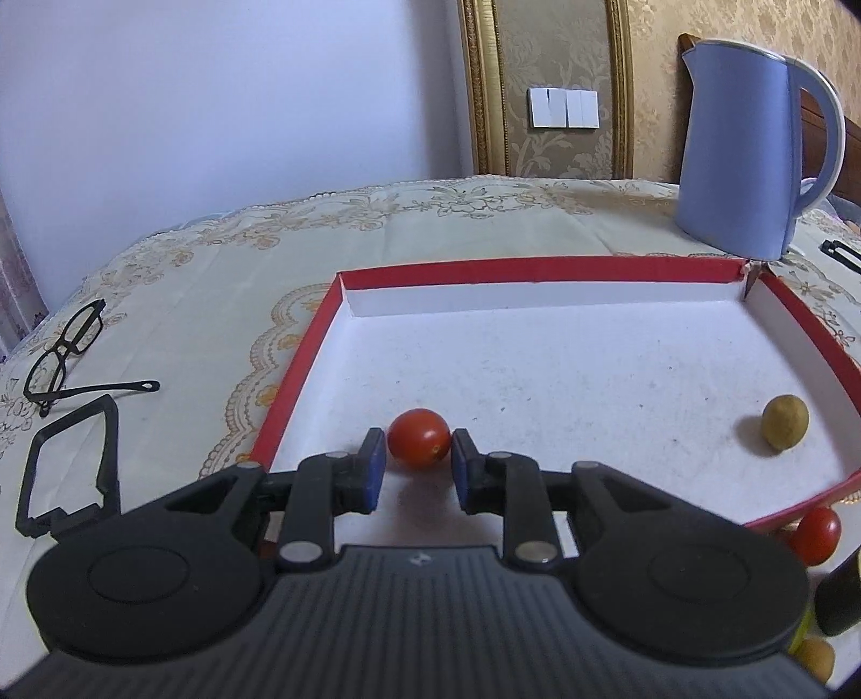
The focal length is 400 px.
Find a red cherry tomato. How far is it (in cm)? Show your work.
Location: (418, 439)
Edges: (405, 412), (432, 466)
Size in pixels = √((432 − 405)² + (466 − 412)²) = 60 px
True size ≈ 2.4 cm
Depth = focal length × true size / size in pixels = 400 × 2.4 / 60 = 16.0 cm
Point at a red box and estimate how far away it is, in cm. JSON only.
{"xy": [301, 371], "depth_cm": 19.1}
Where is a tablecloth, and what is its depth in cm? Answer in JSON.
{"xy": [216, 280], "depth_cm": 36.6}
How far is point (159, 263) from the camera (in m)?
0.443
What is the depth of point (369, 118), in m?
0.759
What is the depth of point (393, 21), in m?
0.646
